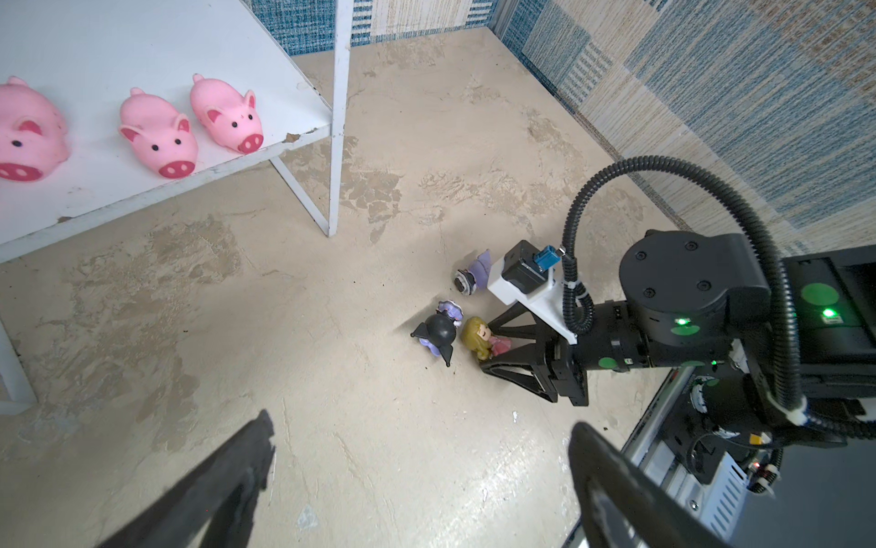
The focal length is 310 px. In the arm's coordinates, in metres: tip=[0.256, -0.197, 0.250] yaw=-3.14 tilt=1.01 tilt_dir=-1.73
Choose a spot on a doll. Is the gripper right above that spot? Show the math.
Doll: at (479, 339)
Going straight down, the gripper lands at: (355, 451)
Offset right in the picture ≈ 0.124 m
Offset up in the picture ≈ 0.102 m
Picture right, in the arm's axes = (cos(yaw), sin(yaw)) = (cos(-3.14), sin(-3.14)) = (-1.000, -0.002)
Picture up, in the arm's axes = (-sin(yaw), cos(yaw)) = (0.002, -1.000)
Move = offset right · picture right + offset up · picture up = 0.124 · (-1.000, -0.002) + 0.102 · (0.002, -1.000) = (-0.124, -0.102) m
Target = tip + move = (0.256, -0.197) + (-0.124, -0.102) = (0.132, -0.299) m
Length of the move = √((-0.124)² + (-0.102)²) = 0.161 m
Lined up (within 0.02 m)? 0.161 ≥ 0.02, so no
